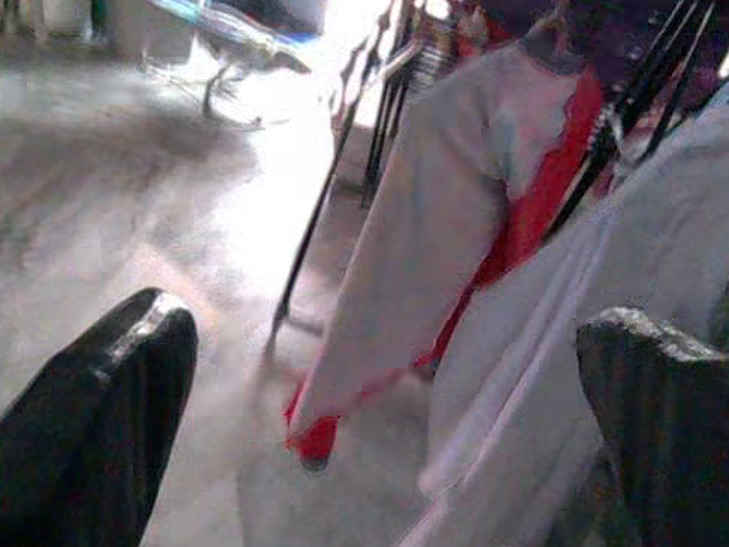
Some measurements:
(1) I need to know: is the spot at (278, 357) over 50 centimeters from the camera? True or false?
Solution: True
(2) Let me check the distance from the red-and-white garment at (457, 236) to the spot at (563, 102). In cm, please.
Solution: 16.9 centimeters
(3) depth of the red-and-white garment at (457, 236)
In cm, please.
Solution: 64.1 centimeters
(4) please estimate depth for the spot at (563, 102)
In cm, please.
Solution: 61.9 centimeters
(5) In this picture, how far from the camera is the spot at (480, 311), in cm?
Solution: 62.9 centimeters
(6) Is it the spot at (496, 311) or the spot at (230, 383) that's closer to the camera?
Solution: The spot at (496, 311)
(7) Distance from the spot at (496, 311) to the spot at (504, 230), in cm?
Solution: 10.5 centimeters
(8) What is the Euclidean distance between the spot at (230, 383) and the spot at (63, 389), in cm?
Solution: 109.1 centimeters
